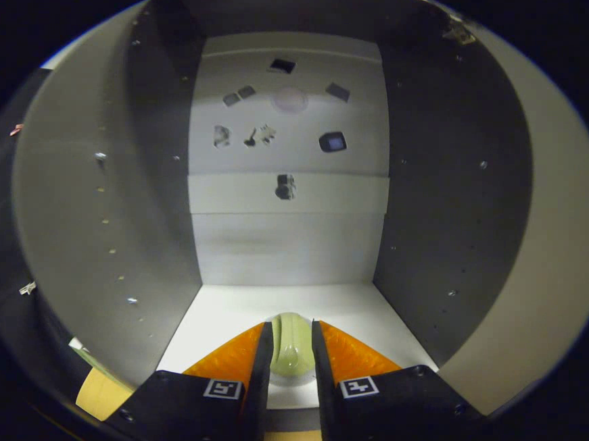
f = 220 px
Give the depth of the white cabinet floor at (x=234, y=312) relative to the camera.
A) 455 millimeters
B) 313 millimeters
B
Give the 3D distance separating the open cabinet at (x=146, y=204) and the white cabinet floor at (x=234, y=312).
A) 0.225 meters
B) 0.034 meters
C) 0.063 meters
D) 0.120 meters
A
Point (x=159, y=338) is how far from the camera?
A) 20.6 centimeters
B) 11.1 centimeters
A
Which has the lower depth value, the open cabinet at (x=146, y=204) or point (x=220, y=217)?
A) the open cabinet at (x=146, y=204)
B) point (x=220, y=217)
A
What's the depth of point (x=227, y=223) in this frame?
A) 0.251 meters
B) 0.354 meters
B
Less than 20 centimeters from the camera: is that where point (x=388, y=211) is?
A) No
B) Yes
A
